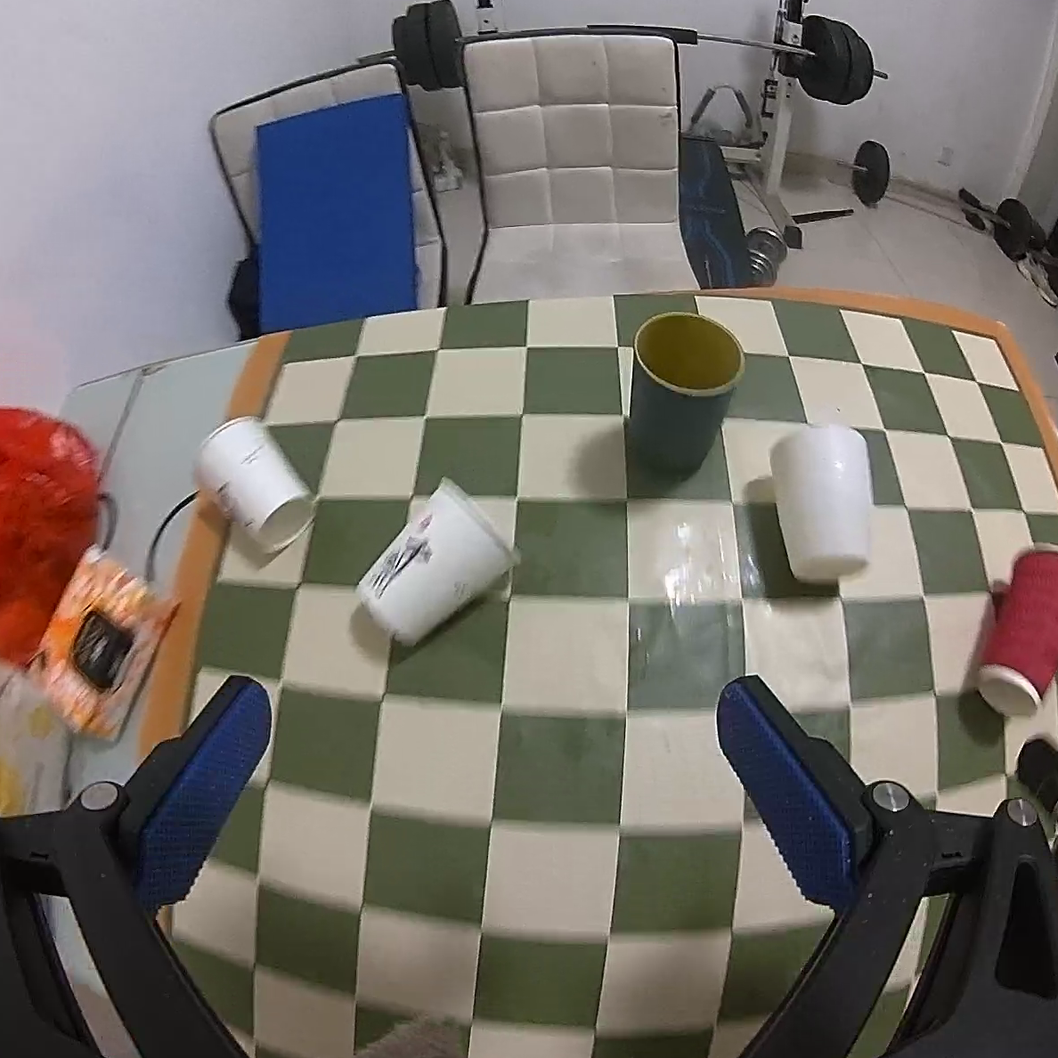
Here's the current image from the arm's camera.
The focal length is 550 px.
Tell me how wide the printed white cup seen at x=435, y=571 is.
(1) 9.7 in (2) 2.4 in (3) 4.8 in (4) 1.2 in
(2)
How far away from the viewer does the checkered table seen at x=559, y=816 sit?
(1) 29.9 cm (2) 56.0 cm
(1)
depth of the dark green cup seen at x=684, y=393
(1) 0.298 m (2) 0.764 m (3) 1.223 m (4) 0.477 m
(1)
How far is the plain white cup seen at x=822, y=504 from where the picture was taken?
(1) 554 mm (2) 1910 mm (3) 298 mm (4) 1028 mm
(3)
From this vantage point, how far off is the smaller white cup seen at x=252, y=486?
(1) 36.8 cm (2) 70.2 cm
(1)
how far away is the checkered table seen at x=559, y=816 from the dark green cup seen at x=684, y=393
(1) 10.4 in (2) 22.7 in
(1)
